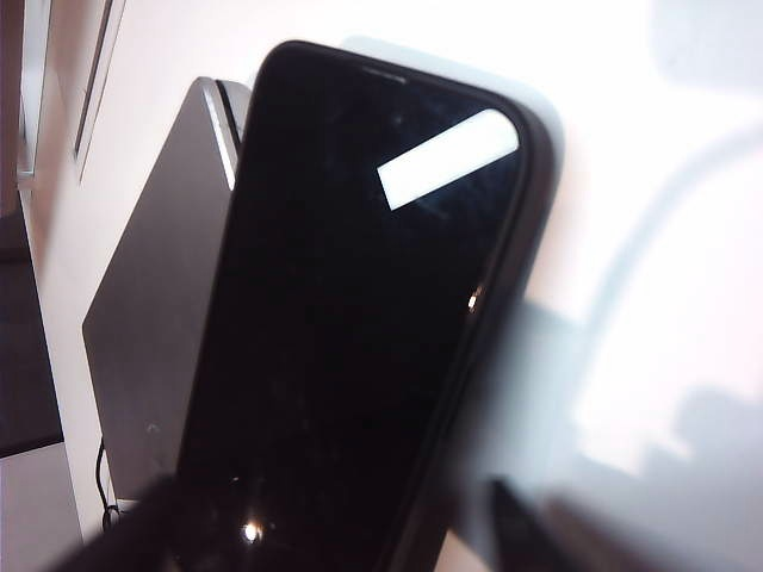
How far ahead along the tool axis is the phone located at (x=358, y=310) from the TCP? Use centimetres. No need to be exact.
4 cm
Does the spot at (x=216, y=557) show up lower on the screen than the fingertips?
yes
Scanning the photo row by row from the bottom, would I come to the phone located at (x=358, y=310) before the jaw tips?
no
